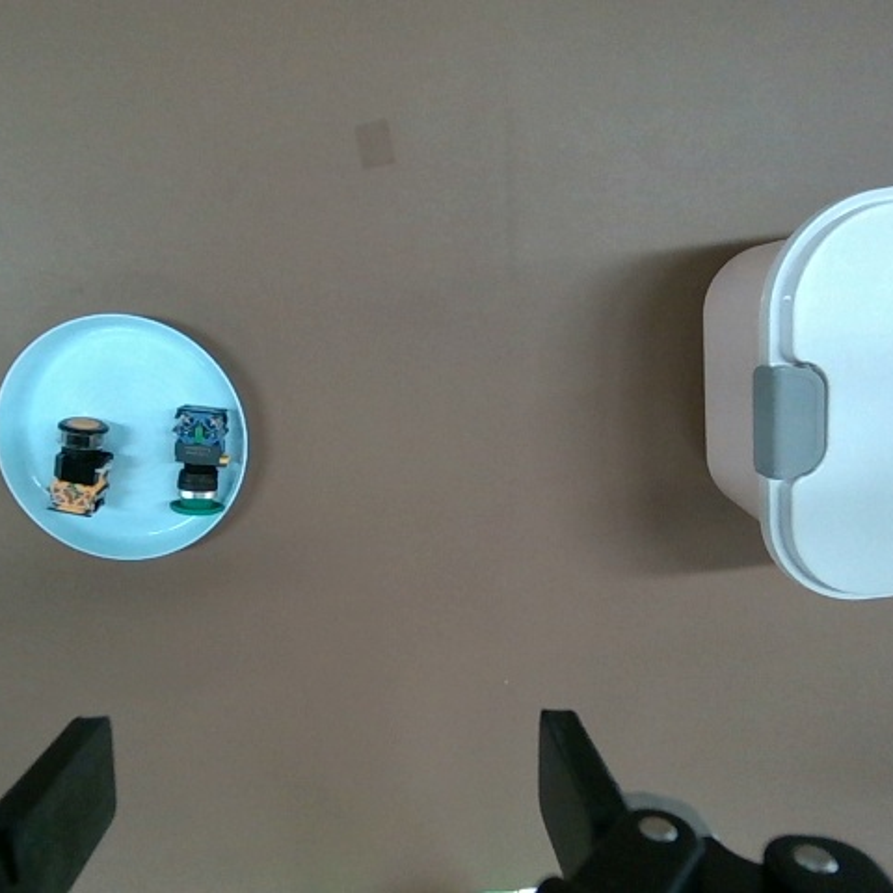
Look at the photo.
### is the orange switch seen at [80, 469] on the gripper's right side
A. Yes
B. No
B

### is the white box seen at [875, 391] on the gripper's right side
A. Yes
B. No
A

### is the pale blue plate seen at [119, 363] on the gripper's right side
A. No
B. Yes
A

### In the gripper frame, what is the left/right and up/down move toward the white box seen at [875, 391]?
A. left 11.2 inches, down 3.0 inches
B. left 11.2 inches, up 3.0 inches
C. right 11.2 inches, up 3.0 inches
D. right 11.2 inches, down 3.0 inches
C

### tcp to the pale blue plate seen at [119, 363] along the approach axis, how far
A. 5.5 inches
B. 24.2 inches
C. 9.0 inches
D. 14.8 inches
D

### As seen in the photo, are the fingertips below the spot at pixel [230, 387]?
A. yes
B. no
A

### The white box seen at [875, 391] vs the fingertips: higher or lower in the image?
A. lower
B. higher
B

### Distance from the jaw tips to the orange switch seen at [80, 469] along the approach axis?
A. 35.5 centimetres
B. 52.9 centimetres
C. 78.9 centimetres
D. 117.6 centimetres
A

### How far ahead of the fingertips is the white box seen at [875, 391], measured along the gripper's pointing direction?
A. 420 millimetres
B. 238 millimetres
B

